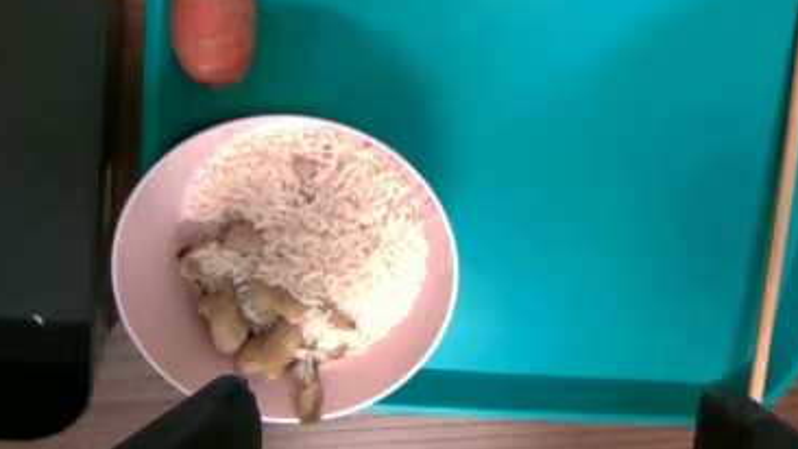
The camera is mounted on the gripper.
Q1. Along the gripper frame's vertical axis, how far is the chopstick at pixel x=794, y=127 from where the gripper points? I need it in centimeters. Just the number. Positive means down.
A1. 4.8

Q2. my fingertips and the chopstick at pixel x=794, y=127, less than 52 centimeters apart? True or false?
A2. true

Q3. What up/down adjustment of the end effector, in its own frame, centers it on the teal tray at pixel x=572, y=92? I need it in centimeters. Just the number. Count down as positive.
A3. 3.1

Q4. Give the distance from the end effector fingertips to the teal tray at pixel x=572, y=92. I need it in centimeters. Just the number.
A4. 21.3

